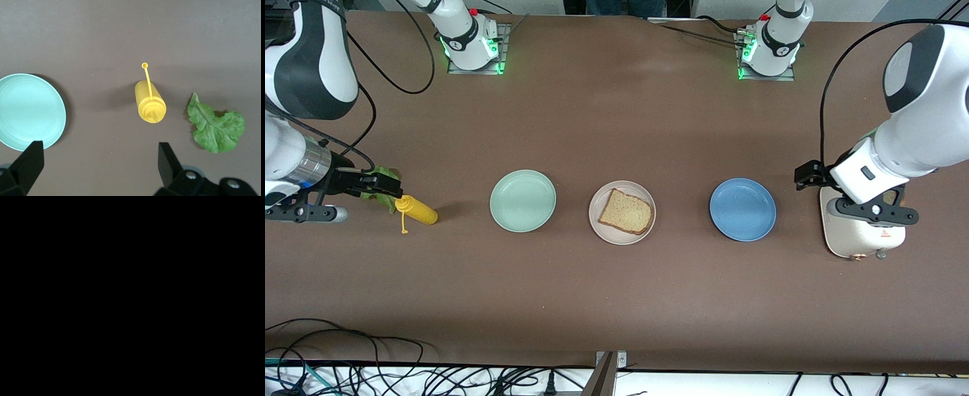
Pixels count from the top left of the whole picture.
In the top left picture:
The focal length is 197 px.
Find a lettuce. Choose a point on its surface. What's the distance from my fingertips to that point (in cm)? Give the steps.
Where the fingertips would meet: at (102, 146), depth ≈ 16.4 cm
Lettuce: at (215, 127), depth ≈ 46.9 cm
Forward = object depth − fingertip depth = 46.9 − 16.4 = 30.5 cm
Right of the fingertips ≈ 25.3 cm
Down from the fingertips ≈ 6.7 cm
Total distance = √(forward² + right² + down²) = √(30.5² + 25.3² + 6.7²) = 40.2 cm
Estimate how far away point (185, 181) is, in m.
0.099
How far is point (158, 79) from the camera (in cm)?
46.3
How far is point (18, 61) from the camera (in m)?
0.470
